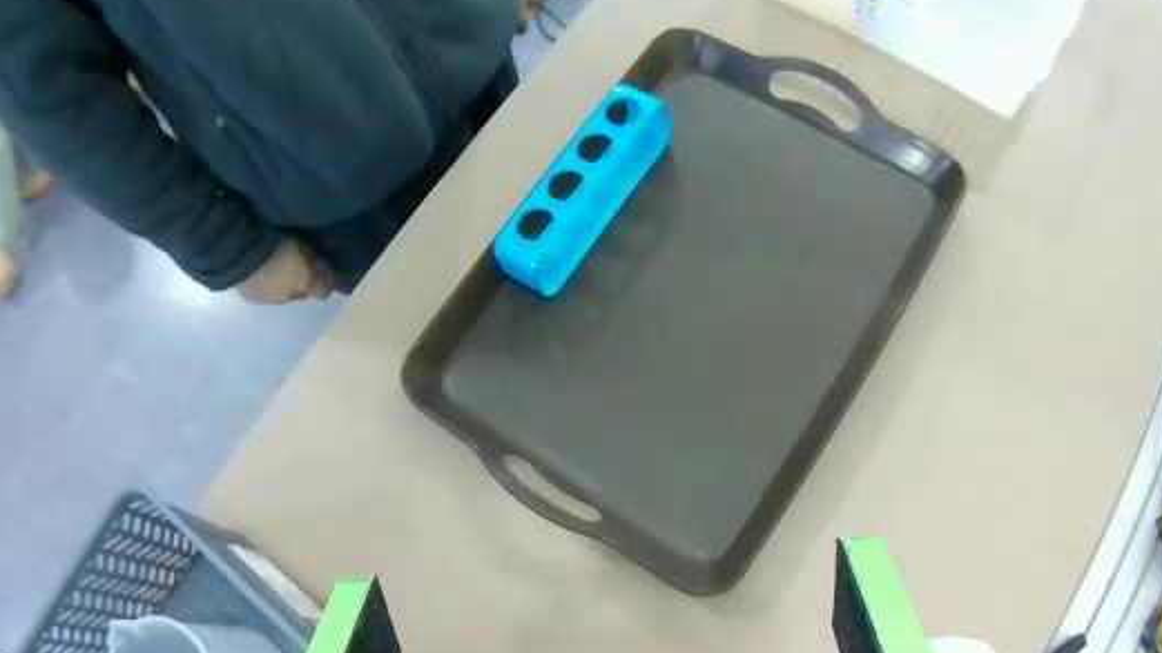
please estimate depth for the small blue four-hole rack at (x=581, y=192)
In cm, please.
57.6 cm.
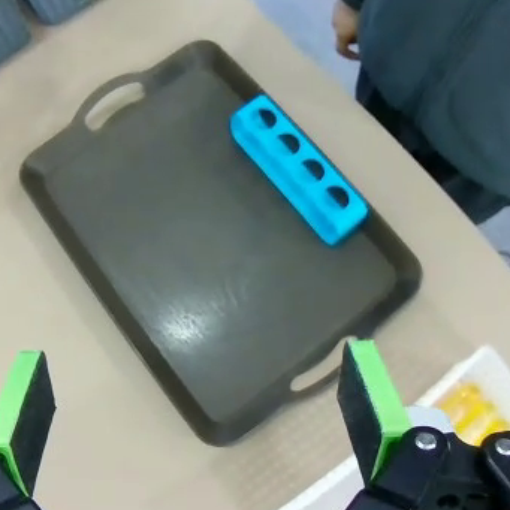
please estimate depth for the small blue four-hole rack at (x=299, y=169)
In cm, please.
55.4 cm.
